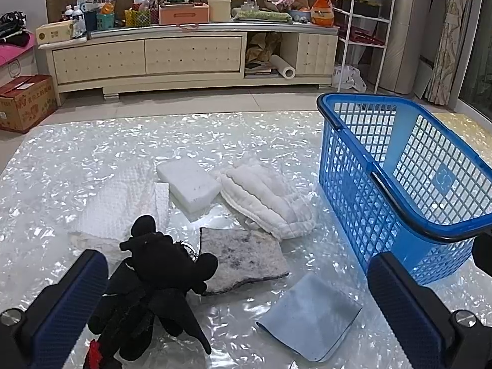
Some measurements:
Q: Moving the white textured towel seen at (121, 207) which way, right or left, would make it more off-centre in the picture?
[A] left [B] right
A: [A] left
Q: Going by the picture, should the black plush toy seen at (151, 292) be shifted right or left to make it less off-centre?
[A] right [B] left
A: [A] right
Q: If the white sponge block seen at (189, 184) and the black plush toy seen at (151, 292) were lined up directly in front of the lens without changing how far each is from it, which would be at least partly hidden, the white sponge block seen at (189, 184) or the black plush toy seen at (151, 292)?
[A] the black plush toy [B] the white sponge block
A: [B] the white sponge block
